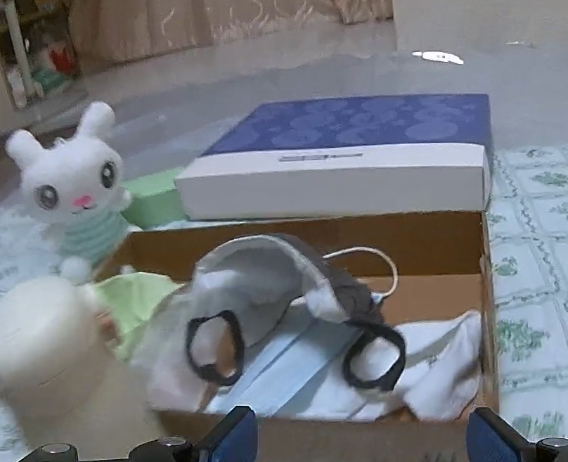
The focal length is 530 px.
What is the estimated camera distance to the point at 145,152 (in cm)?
89.1

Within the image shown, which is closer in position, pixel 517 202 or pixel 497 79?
pixel 517 202

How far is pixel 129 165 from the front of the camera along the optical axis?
85.2cm

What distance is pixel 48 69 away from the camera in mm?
1994

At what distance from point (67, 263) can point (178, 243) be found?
0.173 m

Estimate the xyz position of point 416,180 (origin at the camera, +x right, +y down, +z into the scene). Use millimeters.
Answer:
(132, -52, 518)

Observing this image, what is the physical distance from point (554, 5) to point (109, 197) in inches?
45.68

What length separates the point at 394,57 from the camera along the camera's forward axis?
3.755 feet

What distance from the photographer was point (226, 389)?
37.4cm

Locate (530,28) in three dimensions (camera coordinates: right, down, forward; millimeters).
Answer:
(605, -538, 1170)

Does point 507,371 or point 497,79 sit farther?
point 497,79

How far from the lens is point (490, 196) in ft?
1.760

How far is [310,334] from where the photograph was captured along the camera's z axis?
15.24 inches

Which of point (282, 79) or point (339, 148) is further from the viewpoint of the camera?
point (282, 79)

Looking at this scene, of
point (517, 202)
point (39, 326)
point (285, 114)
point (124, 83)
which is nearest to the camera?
point (39, 326)

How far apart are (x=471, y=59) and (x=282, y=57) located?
0.622m

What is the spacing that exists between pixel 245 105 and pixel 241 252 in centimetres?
72.0

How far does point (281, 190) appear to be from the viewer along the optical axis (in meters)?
0.583

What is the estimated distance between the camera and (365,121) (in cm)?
66.6

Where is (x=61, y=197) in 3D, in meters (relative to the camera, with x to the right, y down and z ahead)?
(-0.244, -0.041, 0.539)

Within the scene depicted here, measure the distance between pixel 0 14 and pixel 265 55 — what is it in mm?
1069

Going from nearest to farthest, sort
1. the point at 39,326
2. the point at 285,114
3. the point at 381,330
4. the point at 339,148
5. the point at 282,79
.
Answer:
the point at 39,326
the point at 381,330
the point at 339,148
the point at 285,114
the point at 282,79

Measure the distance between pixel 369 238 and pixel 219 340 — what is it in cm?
15.3
